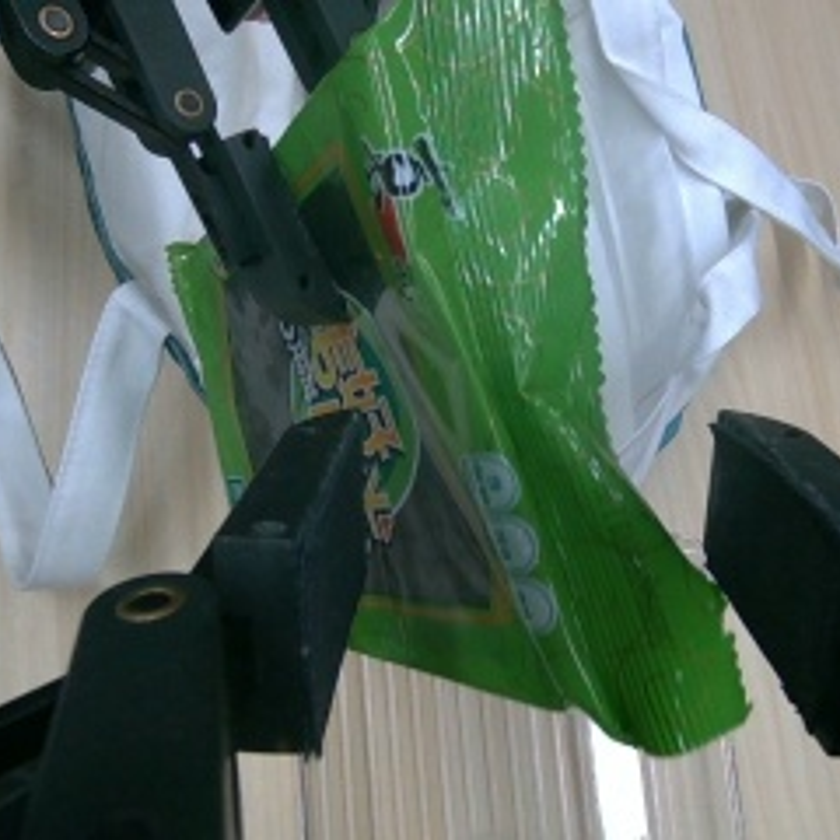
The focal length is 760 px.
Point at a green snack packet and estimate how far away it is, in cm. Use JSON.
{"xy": [537, 593], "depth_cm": 11.8}
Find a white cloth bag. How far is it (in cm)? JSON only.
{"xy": [687, 183], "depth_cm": 31.3}
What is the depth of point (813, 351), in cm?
40.8
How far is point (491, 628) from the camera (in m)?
0.136
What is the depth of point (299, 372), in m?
0.168
